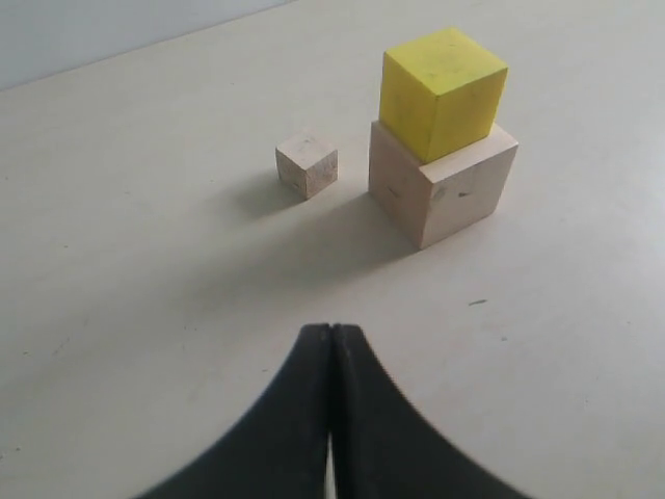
1. What's the depth of the spot at (326, 112) in this frame?
53.6 cm
2. Of the spot at (462, 197) and the spot at (42, 23), which sits deeper in the scene?
the spot at (42, 23)
3. Tell me the distance from the viewpoint to the spot at (213, 145).
50.8 cm
